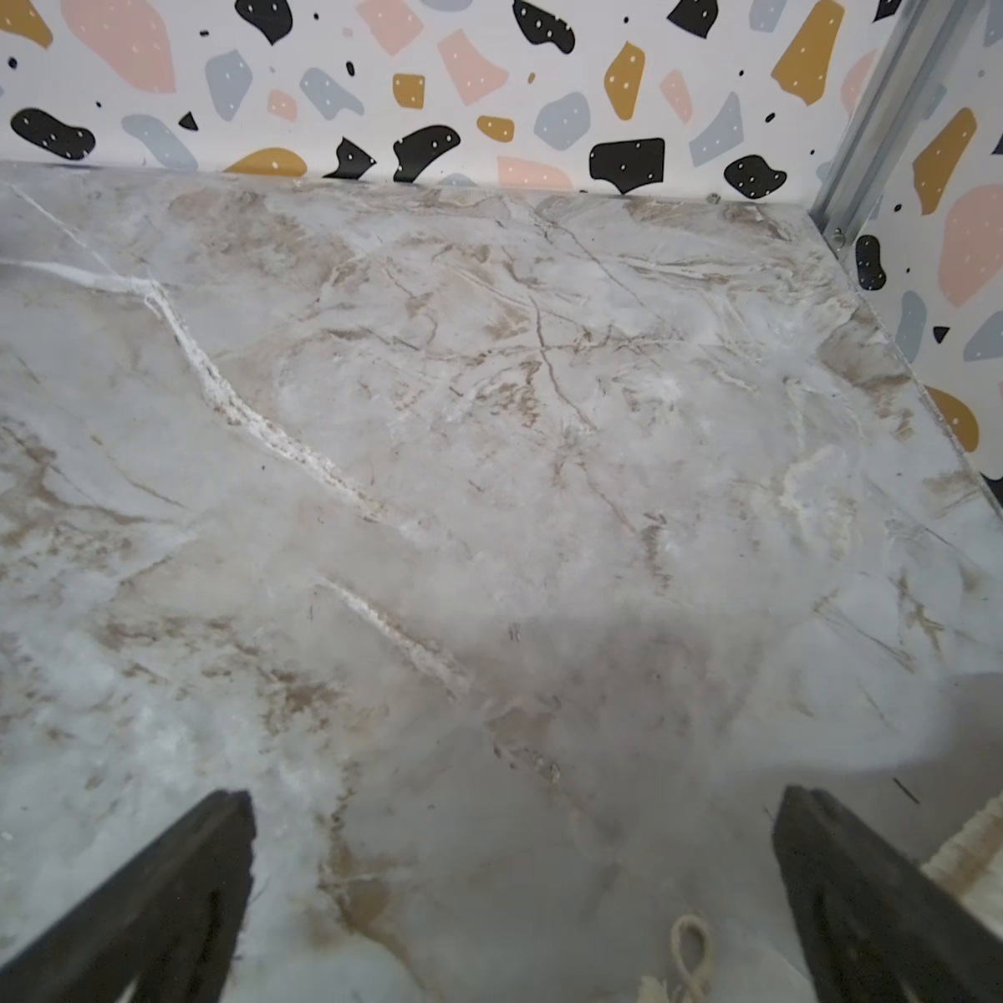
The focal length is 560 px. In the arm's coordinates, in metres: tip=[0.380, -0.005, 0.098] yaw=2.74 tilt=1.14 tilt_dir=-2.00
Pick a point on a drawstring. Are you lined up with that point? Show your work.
Drawstring: pixel (688, 945)
Spot straight below the gripper: (502, 885)
Error right in the picture ≈ 0.052 m
Error up in the picture ≈ -0.012 m
Picture right, in the arm's axes = (cos(yaw), sin(yaw)) = (cos(2.74), sin(2.74)) = (-0.920, 0.391)
Picture up, in the arm's axes = (-sin(yaw), cos(yaw)) = (-0.391, -0.920)
Move = error right * picture right + error up * picture up = 0.052 * (-0.920, 0.391) + (-0.012) * (-0.391, -0.920) = (-0.043, 0.031) m
New position = tip + move = (0.380, -0.005) + (-0.043, 0.031) = (0.337, 0.026) m
Distance to move = sqrt((-0.043)^2 + 0.031^2) = 0.053 m
Lined up (within 0.02 m)? 0.053 >= 0.02, so no
